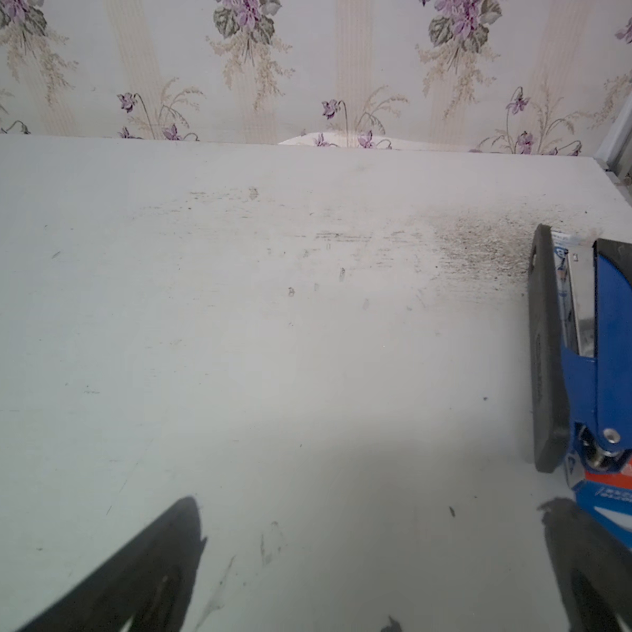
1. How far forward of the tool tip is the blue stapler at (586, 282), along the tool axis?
around 0.134 m
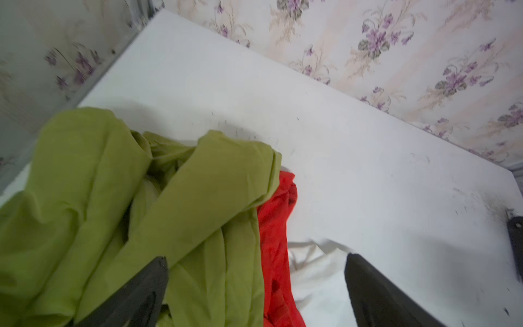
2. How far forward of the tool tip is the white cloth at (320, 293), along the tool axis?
around 0.096 m
